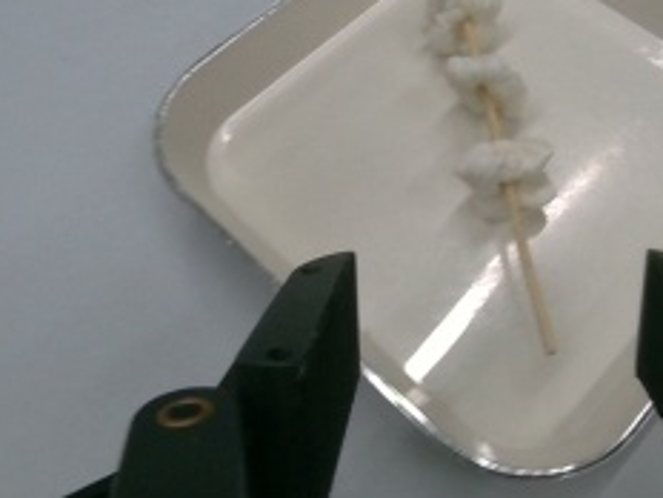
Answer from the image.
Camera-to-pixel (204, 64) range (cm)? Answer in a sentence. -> Its depth is about 18.3 cm.
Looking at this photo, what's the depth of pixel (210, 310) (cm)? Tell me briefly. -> Close to 17.2 cm.
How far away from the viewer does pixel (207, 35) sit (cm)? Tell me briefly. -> Around 21.5 cm.
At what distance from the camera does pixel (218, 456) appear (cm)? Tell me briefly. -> Around 6.4 cm.
